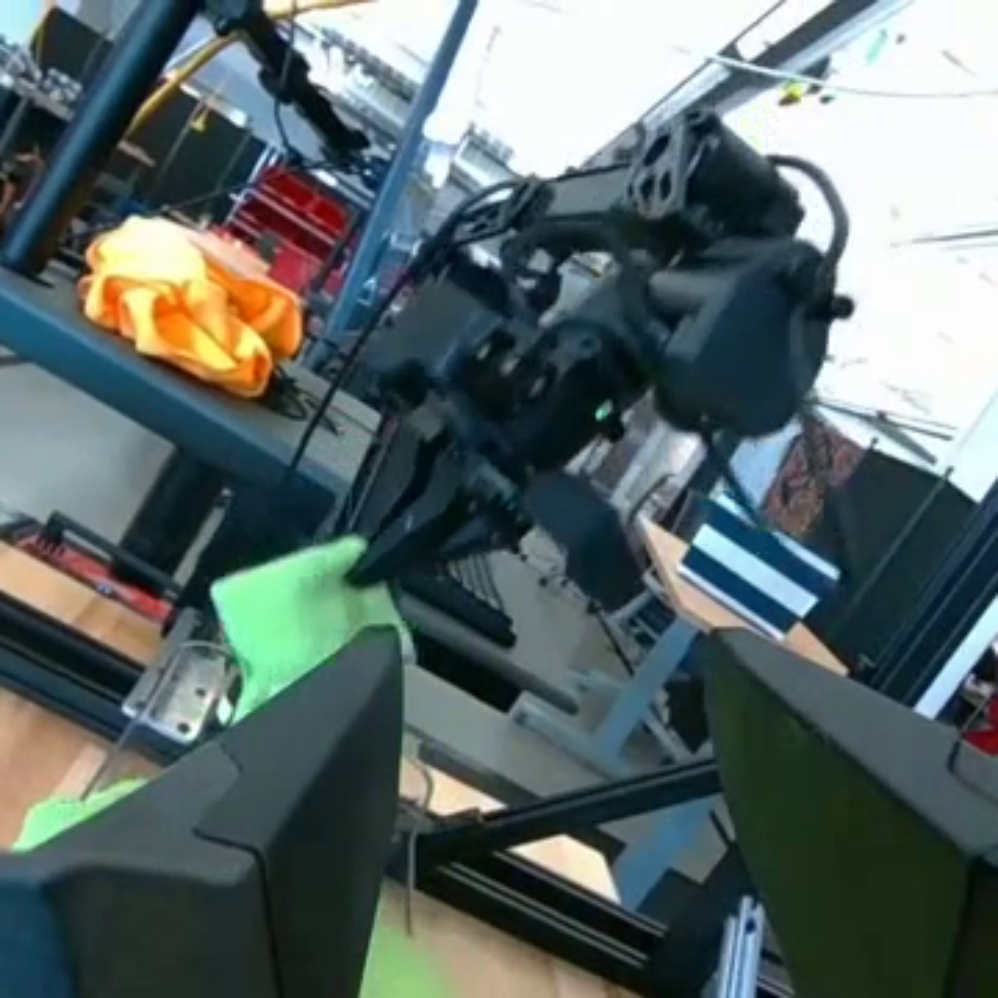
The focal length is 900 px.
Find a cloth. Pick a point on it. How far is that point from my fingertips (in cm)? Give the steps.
Where the fingertips would meet: at (560, 665), depth ≈ 11.0 cm
Cloth: at (212, 320), depth ≈ 93.5 cm
Ahead = object depth - fingertip depth = 93.5 - 11.0 = 82.5 cm
Right of the fingertips ≈ -28.6 cm
Down from the fingertips ≈ -21.4 cm
Straight-line distance = sqrt(ahead^2 + right^2 + down^2) = sqrt(82.5^2 + (-28.6)^2 + (-21.4)^2) = 89.9 cm
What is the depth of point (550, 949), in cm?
64.6
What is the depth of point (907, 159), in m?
4.04
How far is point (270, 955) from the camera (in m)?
0.06
